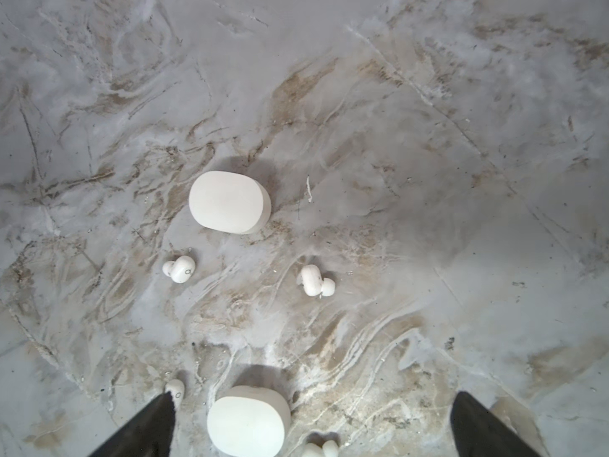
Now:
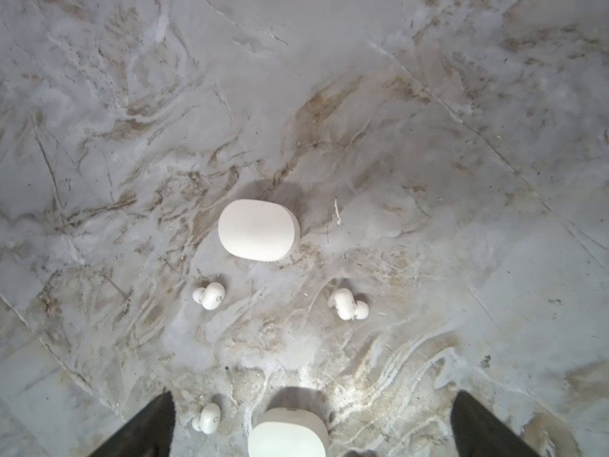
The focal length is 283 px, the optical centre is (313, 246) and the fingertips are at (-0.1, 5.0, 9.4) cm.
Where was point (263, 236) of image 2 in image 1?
[232, 208]
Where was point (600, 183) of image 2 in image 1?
[564, 167]
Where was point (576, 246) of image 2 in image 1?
[540, 229]
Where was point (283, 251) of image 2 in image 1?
[252, 223]
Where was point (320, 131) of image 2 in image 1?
[295, 110]
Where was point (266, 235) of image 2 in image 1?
[236, 207]
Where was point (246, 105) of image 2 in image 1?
[226, 83]
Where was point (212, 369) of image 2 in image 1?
[179, 344]
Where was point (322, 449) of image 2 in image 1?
[283, 428]
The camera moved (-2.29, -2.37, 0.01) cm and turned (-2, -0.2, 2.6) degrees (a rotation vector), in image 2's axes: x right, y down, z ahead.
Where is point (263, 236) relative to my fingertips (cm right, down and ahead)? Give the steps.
In image 1: (232, 208)
Lens distortion: small
Without the rotation = (232, 208) rotated by (2, 0.2, -2.6) degrees = (231, 202)
Shift in y = 202 − 236 = -34 px
Pixels from centre = 202 − 246 = -44 px
Depth = (focal length × move down − pixels from centre × move ahead) / shift = (283 × (-2.37) − (-44) × 0.01) / (-34) = (-670.71 − (-0.44)) / (-34) = -670.27 / (-34) = 19.7 cm
Right of the camera = (x − centre x) × depth / focal length = (263 − 313) × 19.7 / 283 = -3.5 cm
Down from the camera = (y − centre y) × depth / focal length = (236 − 246) × 19.7 / 283 = -0.7 cm
From the fingertips = (right, down, depth) − fingertips = (-3.5, -0.7, 19.7) − (-0.1, 5.0, 9.4) = (-3.4, -5.7, 10.3) cm
Would closing now pinch that exact spot? no
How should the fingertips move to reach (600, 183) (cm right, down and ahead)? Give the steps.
In image 1: (564, 167)
Lens distortion: small
Without the rotation = (564, 167) rotated by (2, 0.2, -2.6) degrees = (564, 144)
Shift in y = 144 − 183 = -39 px
Pixels from centre = 144 − 246 = -102 px
Depth = (focal length × move down − pixels from centre × move ahead) / shift = (283 × (-2.37) − (-102) × 0.01) / (-39) = (-670.71 − (-1.02)) / (-39) = -669.69 / (-39) = 17.2 cm
Right of the camera ≈ 17.6 cm
Down from the camera ≈ -3.6 cm
From the fingertips = (right, down, depth) − fingertips = (17.6, -3.6, 17.2) − (-0.1, 5.0, 9.4) = (17.7, -8.6, 7.8) cm
Would closing now pinch that exact spot? no
